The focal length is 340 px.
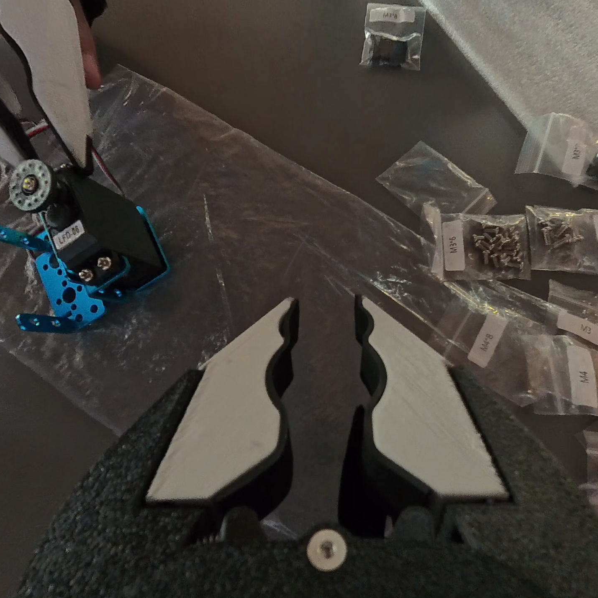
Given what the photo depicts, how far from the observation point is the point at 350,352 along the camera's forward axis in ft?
0.548

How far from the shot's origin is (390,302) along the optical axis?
0.574ft

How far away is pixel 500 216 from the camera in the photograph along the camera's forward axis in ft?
0.611

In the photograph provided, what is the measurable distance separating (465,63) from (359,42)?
2.84 inches

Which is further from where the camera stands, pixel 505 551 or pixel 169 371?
pixel 169 371

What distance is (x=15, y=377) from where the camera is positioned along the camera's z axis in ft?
0.594

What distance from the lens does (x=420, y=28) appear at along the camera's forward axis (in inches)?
9.57

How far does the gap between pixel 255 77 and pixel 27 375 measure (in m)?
0.222

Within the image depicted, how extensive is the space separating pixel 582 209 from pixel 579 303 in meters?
0.056

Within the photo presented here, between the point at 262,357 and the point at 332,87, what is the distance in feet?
0.679

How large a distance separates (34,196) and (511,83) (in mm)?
266

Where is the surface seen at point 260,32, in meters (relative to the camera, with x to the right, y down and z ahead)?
(-0.023, -0.180, 0.258)

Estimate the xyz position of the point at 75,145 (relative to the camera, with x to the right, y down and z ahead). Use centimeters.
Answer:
(-9.2, -6.2, 16.1)

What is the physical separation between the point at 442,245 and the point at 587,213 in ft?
0.274

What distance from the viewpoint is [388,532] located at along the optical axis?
0.136 meters

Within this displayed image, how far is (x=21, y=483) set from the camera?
16.1 centimetres

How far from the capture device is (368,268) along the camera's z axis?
0.183 metres

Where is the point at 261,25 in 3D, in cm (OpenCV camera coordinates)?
(-2.3, -18.6, 26.1)

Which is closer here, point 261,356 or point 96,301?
point 261,356

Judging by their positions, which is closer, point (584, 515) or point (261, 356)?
point (584, 515)

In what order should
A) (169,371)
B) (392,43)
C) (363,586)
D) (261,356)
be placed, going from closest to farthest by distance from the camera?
1. (363,586)
2. (261,356)
3. (169,371)
4. (392,43)

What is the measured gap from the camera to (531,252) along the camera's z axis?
173 millimetres

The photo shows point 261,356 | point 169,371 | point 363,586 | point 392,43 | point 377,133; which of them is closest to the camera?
point 363,586
